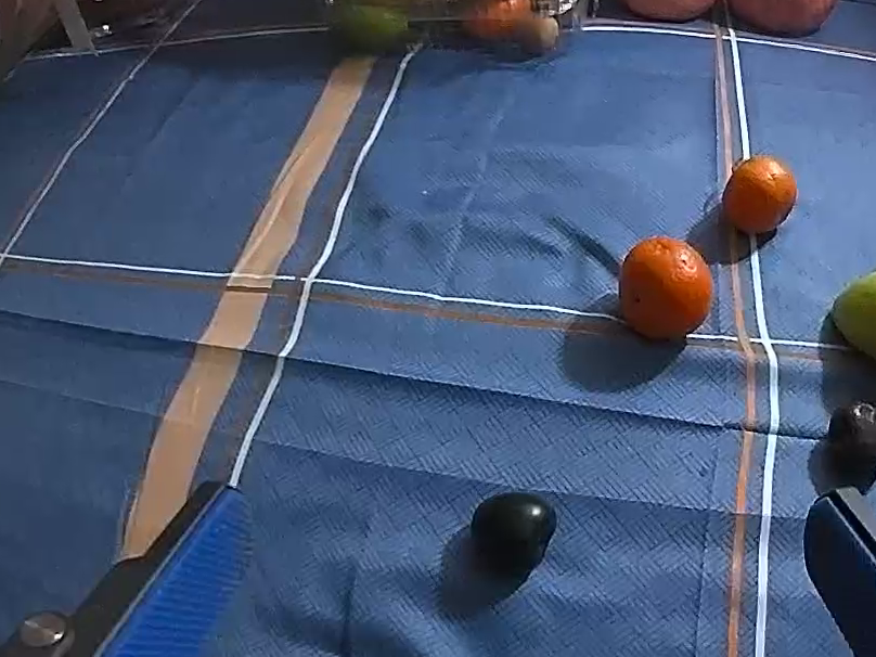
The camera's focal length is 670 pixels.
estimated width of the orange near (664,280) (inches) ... 1.4
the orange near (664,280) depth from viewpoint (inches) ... 9.8
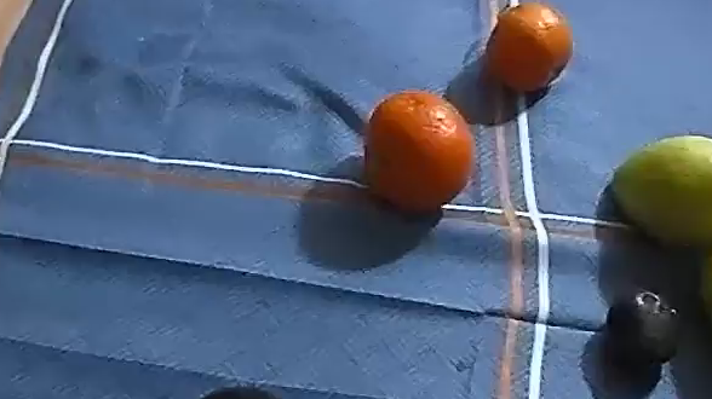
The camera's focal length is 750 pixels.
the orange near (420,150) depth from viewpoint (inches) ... 9.4
